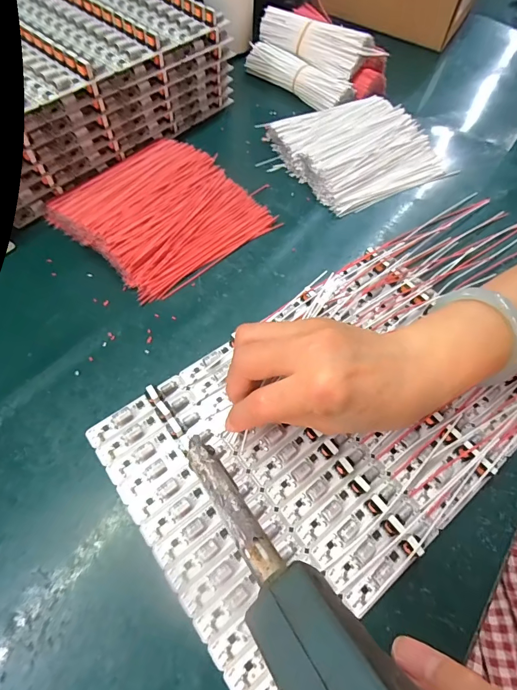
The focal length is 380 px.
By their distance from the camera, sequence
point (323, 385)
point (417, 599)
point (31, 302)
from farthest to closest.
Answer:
point (31, 302), point (417, 599), point (323, 385)

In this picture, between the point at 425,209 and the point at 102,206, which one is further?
the point at 425,209

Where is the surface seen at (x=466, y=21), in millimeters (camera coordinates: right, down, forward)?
(312, -485, 563)

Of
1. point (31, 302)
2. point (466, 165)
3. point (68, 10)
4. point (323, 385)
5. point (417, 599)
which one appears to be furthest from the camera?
point (466, 165)

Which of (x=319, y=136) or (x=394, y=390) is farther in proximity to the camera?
(x=319, y=136)

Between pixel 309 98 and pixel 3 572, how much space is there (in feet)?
1.771

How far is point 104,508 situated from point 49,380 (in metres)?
0.102

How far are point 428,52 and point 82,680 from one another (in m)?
0.772

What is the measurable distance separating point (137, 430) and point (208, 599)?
11.1 cm

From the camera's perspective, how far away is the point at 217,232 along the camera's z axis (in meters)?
0.351

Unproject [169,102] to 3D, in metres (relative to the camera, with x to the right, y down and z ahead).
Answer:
(-0.092, -0.250, 0.387)

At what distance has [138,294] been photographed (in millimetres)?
315

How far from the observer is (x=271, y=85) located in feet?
1.577

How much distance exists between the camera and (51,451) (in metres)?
0.253

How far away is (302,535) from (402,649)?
9.0 cm

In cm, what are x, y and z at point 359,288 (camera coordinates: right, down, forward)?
(8.8, -4.9, 32.8)

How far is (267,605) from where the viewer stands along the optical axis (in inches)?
4.84

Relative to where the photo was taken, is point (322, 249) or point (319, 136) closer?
point (322, 249)

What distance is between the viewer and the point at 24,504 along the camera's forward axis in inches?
9.33

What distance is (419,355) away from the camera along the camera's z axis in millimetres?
224

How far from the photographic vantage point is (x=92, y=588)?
219mm

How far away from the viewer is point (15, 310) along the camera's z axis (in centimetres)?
30.1

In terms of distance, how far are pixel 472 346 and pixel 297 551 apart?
16.6 cm
